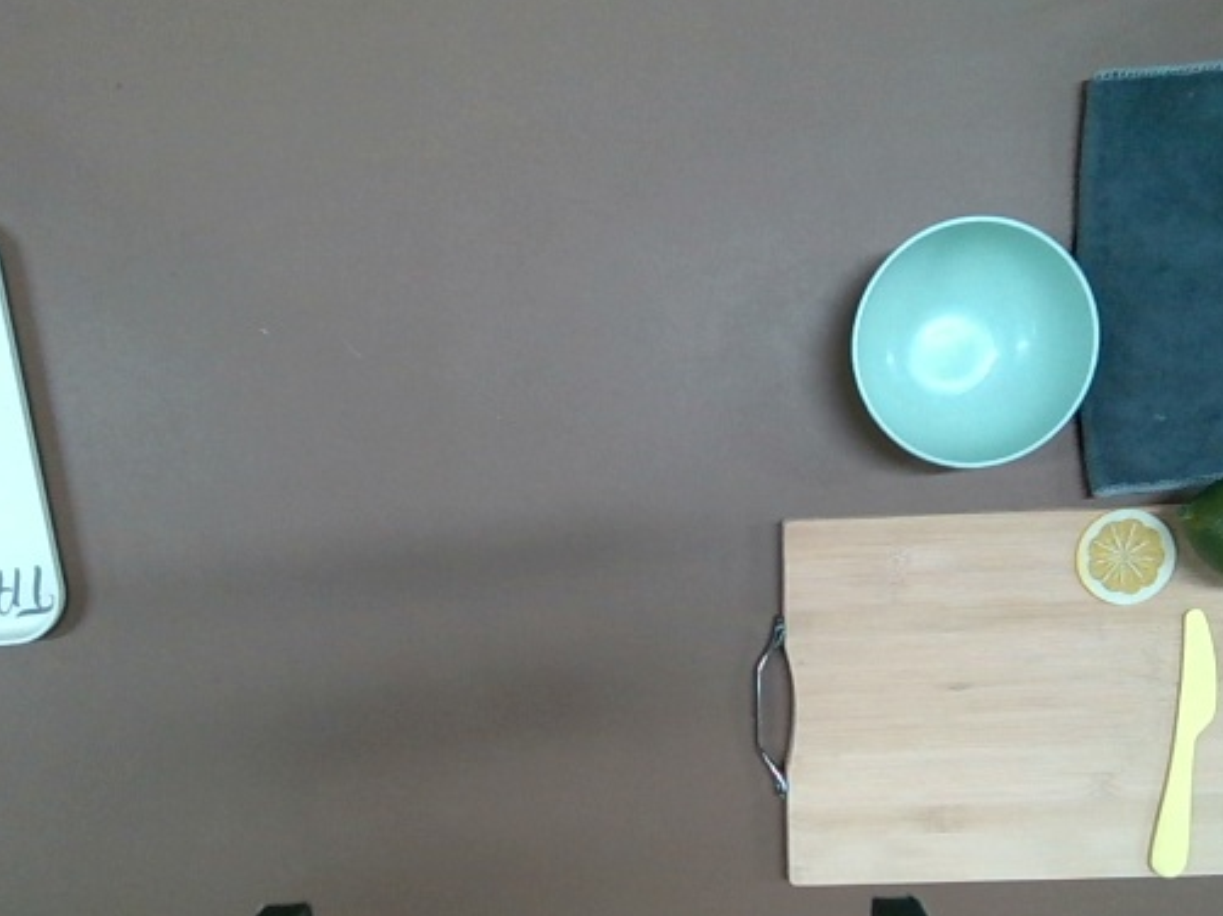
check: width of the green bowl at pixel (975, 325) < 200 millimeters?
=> Yes
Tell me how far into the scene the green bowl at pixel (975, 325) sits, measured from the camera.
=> 545 millimeters
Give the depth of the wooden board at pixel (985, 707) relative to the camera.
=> 585 millimeters
